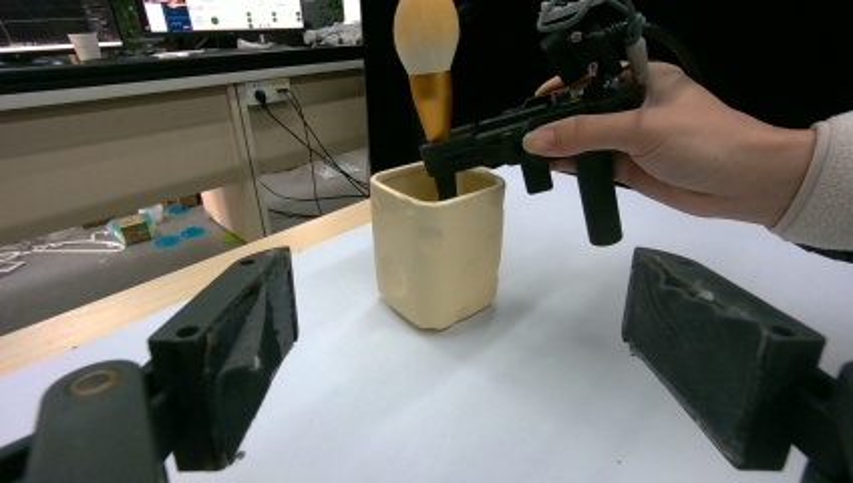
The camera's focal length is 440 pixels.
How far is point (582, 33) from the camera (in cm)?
24.9
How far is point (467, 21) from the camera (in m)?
1.250
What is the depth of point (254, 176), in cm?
162.5
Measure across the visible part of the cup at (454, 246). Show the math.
Real span: about 9.7 cm
Edges: (375, 246), (501, 246)
Apparent span = 501 - 375 = 126 px
